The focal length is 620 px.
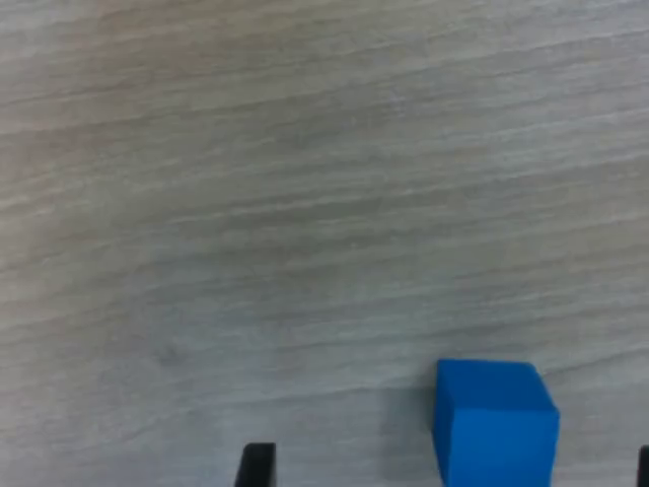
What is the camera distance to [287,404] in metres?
0.176

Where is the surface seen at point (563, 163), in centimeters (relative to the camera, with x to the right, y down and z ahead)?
(5.9, -2.0, 15.4)

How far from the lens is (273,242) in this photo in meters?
0.161

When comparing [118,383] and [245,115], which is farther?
[118,383]

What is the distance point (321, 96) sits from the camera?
0.149 meters

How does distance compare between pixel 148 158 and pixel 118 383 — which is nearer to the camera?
pixel 148 158

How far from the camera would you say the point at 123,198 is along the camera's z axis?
15.8 centimetres

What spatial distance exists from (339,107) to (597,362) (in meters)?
0.098

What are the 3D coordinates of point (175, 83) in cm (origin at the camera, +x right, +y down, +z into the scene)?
(-3.5, -3.9, 14.9)

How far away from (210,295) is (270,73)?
6.0 centimetres

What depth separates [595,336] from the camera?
0.551ft

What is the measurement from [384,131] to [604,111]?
0.052 metres

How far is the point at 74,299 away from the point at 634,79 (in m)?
0.151

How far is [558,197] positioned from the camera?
0.156 meters

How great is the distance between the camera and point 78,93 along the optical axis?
0.150m

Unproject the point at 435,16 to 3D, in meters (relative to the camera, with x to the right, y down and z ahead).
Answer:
(0.026, -0.053, 0.143)

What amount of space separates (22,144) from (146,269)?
0.043 meters

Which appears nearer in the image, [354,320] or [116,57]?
[116,57]

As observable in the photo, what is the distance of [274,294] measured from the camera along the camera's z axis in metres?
0.166

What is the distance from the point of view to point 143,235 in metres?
0.161

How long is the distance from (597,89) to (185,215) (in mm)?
105
